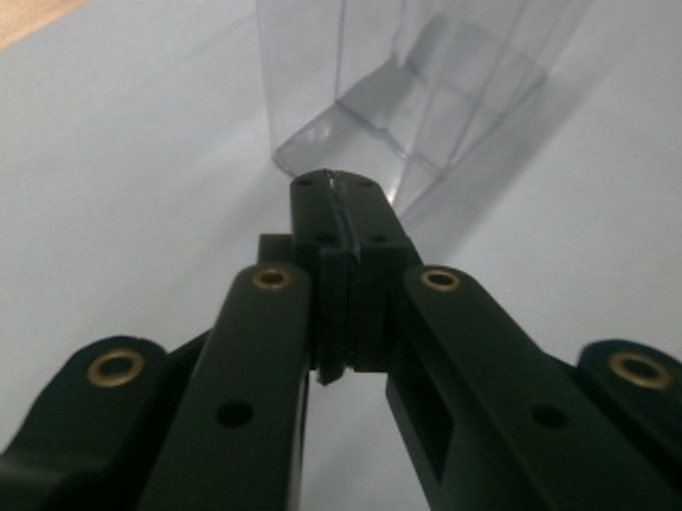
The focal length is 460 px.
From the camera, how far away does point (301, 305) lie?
0.075 m

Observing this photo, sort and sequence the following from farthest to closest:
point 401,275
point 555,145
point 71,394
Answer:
point 555,145
point 401,275
point 71,394

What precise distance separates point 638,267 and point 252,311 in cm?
16.0

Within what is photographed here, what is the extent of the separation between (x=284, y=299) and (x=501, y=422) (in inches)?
1.45

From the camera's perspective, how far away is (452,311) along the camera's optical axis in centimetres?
7.6

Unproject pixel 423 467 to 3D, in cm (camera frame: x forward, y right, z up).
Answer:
(7.7, 1.3, -3.5)

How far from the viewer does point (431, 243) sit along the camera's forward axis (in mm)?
175

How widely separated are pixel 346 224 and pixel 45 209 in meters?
0.137

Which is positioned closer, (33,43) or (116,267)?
(116,267)

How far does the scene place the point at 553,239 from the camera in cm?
18.0

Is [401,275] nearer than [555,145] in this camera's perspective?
Yes

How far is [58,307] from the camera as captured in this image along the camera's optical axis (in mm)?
153

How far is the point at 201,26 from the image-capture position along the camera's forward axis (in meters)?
0.224

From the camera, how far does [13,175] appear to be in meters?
0.176

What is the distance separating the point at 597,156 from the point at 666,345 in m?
0.080

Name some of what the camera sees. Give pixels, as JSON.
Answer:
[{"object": "holder", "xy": [423, 96]}]

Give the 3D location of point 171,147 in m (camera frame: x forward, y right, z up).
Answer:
(0.188, -0.071, 0.045)

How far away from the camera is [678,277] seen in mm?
177
